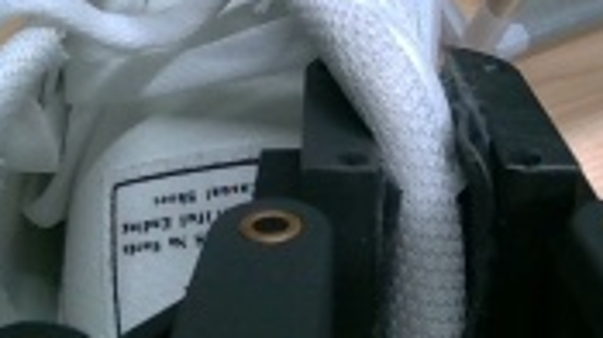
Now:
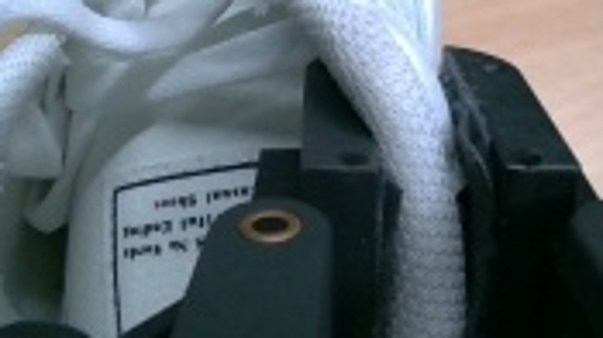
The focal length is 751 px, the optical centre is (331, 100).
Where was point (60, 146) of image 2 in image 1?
moved
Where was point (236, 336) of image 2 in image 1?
on the gripper
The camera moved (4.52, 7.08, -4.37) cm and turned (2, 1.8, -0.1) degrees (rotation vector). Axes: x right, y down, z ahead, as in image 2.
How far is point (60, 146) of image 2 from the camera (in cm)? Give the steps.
Match in image 1: it moved, so can't triangulate
Depth by eye ≈ 13.7 cm
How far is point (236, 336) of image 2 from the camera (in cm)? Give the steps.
Match in image 1: it moves with the camera, so can't triangulate
Depth by eye ≈ 6.1 cm
